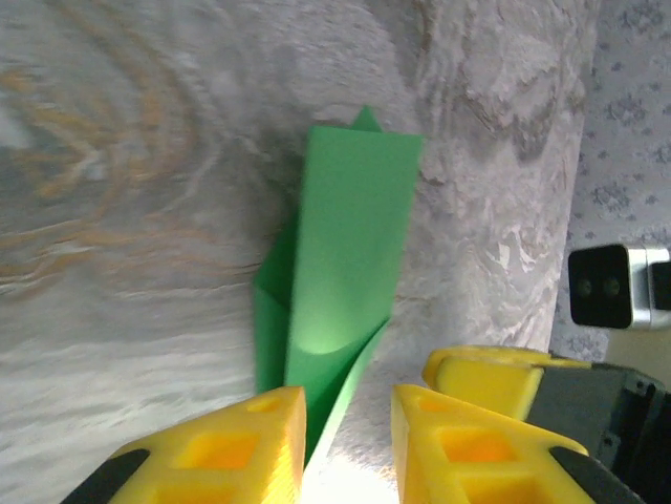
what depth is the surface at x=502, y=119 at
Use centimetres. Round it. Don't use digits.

thirty-one centimetres

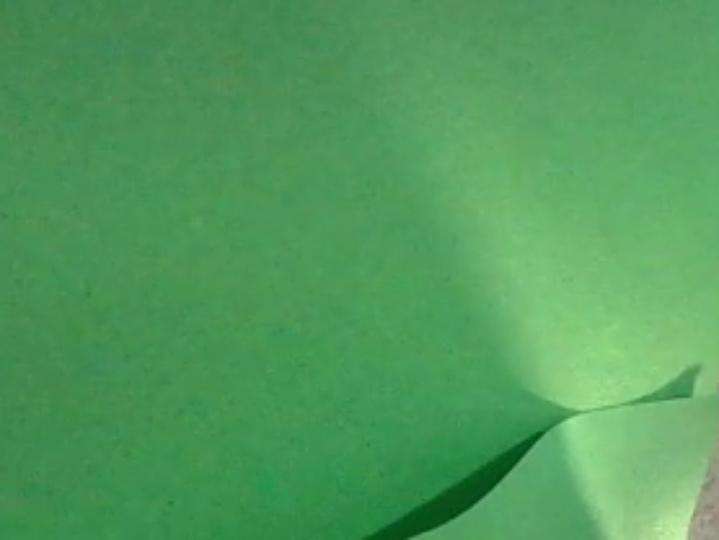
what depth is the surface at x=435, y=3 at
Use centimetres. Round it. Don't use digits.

nine centimetres

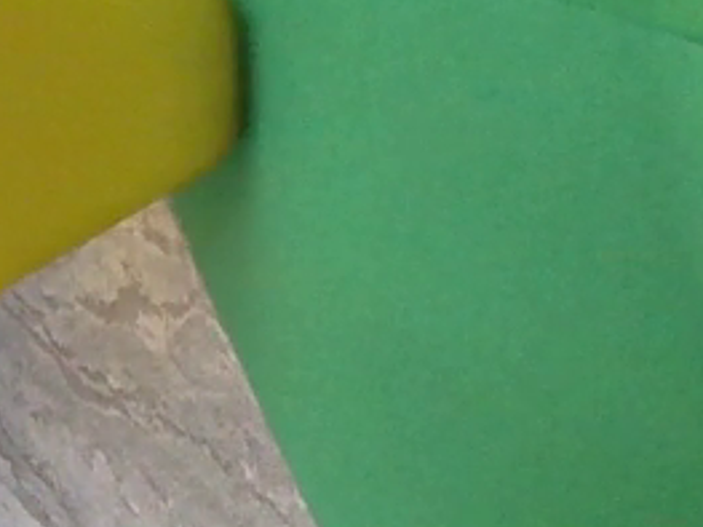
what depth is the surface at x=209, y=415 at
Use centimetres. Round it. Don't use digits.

eleven centimetres

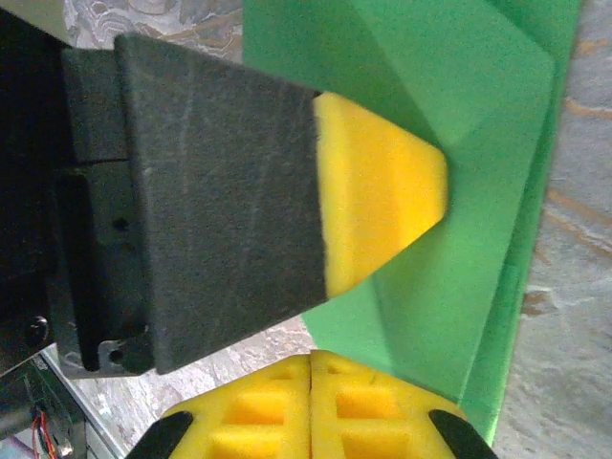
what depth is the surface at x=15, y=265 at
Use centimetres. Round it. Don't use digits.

six centimetres

